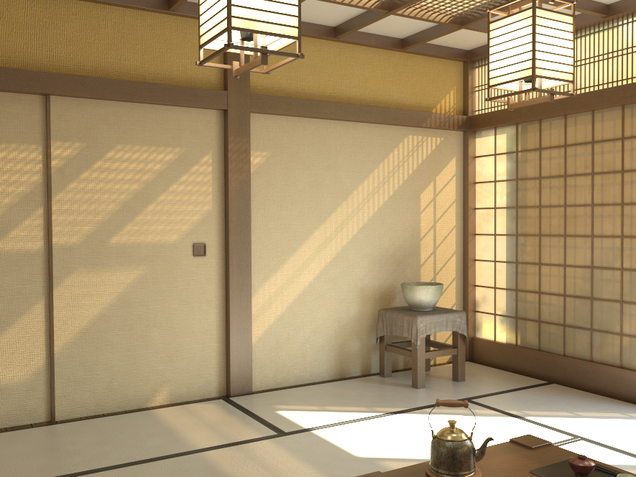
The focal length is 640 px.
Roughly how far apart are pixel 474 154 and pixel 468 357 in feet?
6.47

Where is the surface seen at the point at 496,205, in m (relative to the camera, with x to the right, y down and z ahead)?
(1.67, -0.31, 6.01)

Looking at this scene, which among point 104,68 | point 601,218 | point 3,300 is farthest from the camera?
point 601,218

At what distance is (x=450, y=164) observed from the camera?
6.16 metres

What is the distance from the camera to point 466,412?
4518 millimetres

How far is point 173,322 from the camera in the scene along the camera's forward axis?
15.6 ft

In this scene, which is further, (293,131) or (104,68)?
(293,131)

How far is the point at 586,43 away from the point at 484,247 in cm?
200

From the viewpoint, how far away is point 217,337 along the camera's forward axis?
4.95 meters

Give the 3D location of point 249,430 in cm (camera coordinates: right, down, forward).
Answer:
(-45, 125, 412)

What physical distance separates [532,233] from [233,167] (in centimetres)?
269

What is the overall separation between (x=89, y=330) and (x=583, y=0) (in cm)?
431

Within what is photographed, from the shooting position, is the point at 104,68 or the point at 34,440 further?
the point at 104,68

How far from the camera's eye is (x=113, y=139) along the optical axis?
451 cm

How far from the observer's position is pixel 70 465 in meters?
3.51

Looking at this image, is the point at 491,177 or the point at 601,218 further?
the point at 491,177

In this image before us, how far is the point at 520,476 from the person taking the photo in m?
2.53

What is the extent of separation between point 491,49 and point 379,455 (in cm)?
235

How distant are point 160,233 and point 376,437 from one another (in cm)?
212

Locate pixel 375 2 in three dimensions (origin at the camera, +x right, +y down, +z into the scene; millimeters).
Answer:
(418, -1721, 4659)

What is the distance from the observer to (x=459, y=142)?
6.21m

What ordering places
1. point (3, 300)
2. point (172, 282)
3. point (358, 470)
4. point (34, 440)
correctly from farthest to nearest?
point (172, 282) → point (3, 300) → point (34, 440) → point (358, 470)

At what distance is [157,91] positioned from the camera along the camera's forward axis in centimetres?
459
